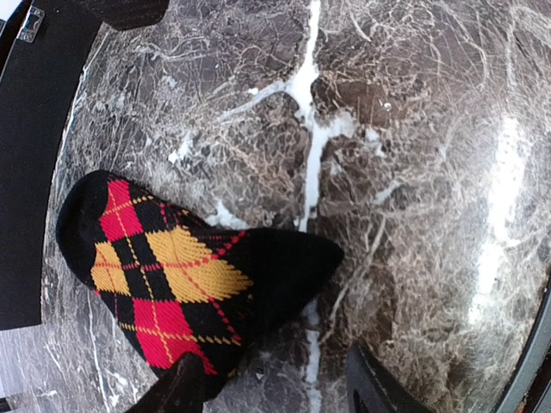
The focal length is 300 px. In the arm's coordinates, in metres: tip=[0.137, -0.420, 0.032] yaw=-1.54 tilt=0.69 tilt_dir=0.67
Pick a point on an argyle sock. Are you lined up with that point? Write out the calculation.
Argyle sock: at (186, 286)
Spot straight below the gripper: (299, 341)
Offset right in the picture ≈ -0.041 m
Offset up in the picture ≈ 0.023 m
Picture right, in the arm's axes = (cos(yaw), sin(yaw)) = (cos(-1.54), sin(-1.54)) = (0.031, -1.000)
Picture up, in the arm's axes = (-sin(yaw), cos(yaw)) = (1.000, 0.031)
Move = offset right × picture right + offset up × picture up = -0.041 × (0.031, -1.000) + 0.023 × (1.000, 0.031) = (0.022, 0.042) m
Target = tip + move = (0.137, -0.420) + (0.022, 0.042) = (0.159, -0.378) m
Distance to move = √(0.022² + 0.042²) = 0.047 m
Lined up (within 0.02 m)? 0.047 ≥ 0.02, so no
